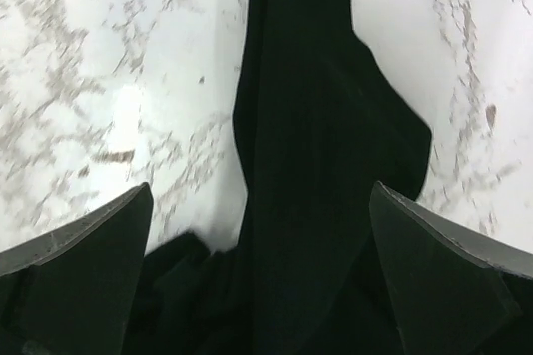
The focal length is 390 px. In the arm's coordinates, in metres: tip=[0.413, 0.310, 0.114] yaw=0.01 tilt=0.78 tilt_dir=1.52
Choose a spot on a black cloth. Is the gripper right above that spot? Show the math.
Black cloth: pixel (290, 306)
Where the gripper would land: (254, 170)
Gap right in the image: about 0.019 m
Gap up in the image: about -0.078 m
Image right, in the arm's axes = (cos(yaw), sin(yaw)) = (cos(0.01), sin(0.01)) = (1.000, 0.010)
Image up, in the arm's axes = (-sin(yaw), cos(yaw)) = (-0.010, 1.000)
Move = gap right * image right + gap up * image up = 0.019 * (1.000, 0.010) + (-0.078) * (-0.010, 1.000) = (0.020, -0.078) m
Target = tip + move = (0.413, 0.310) + (0.020, -0.078) = (0.433, 0.232) m
Length of the move = sqrt(0.020^2 + (-0.078)^2) = 0.081 m
Lined up (within 0.02 m)? 0.081 >= 0.02, so no
